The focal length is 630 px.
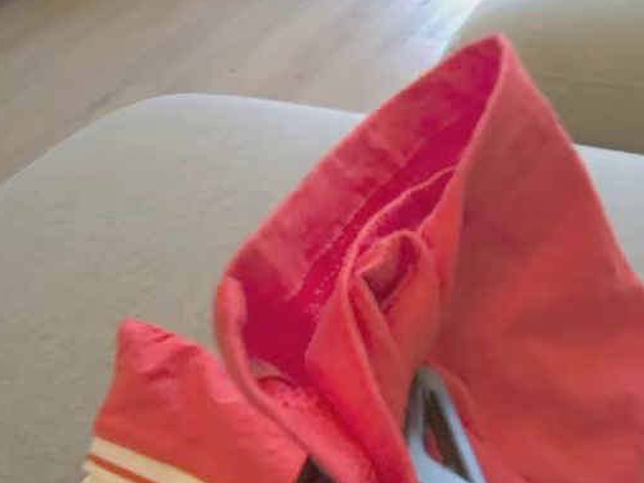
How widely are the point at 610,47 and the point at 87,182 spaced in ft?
1.38

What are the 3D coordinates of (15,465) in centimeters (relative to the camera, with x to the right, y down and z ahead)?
(-14.2, 10.4, 29.1)

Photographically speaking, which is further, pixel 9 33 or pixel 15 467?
pixel 9 33

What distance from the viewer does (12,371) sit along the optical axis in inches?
13.32

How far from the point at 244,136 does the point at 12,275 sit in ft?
0.59

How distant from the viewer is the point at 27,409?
1.033ft

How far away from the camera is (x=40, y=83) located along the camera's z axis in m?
1.66

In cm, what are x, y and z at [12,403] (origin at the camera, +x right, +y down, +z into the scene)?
(-15.6, 8.2, 32.1)

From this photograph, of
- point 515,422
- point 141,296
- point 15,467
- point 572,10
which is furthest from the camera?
point 572,10

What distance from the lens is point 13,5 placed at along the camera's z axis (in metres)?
2.12

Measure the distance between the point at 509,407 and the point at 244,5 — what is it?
67.81 inches

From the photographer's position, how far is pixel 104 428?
9.86 inches

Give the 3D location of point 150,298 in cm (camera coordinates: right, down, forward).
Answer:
(-9.3, 3.2, 35.1)

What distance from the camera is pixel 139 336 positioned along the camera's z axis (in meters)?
0.26

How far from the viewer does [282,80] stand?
137.3cm

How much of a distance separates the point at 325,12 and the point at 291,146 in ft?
4.02

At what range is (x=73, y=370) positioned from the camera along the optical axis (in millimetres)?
325

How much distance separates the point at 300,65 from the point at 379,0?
0.30 meters

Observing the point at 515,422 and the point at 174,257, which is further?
the point at 174,257

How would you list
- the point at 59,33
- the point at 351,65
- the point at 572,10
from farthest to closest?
the point at 59,33 > the point at 351,65 > the point at 572,10

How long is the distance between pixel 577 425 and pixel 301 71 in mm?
1327

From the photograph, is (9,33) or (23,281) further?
(9,33)

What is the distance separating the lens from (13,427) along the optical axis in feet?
1.01
